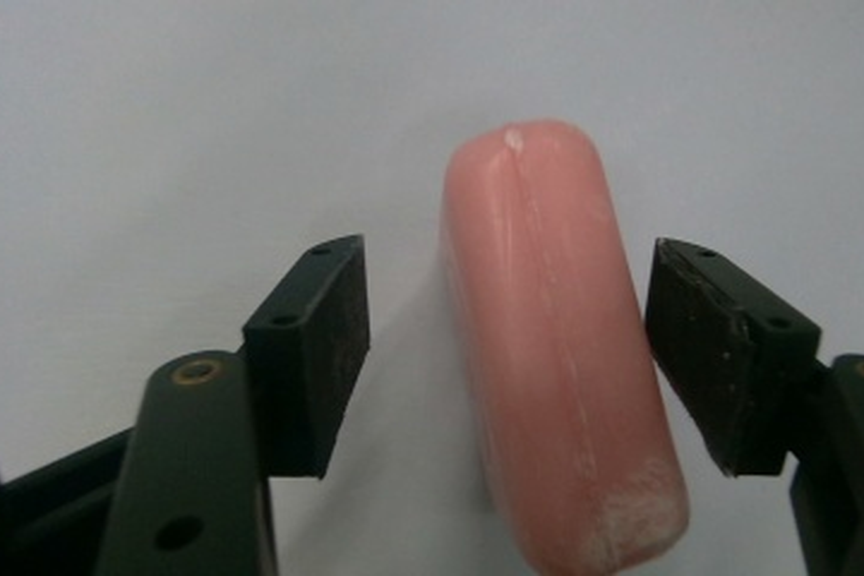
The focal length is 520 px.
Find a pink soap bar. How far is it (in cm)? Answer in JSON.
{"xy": [582, 469], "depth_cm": 8.3}
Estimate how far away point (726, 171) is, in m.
0.151
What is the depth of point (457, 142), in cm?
14.6
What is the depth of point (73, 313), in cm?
13.0
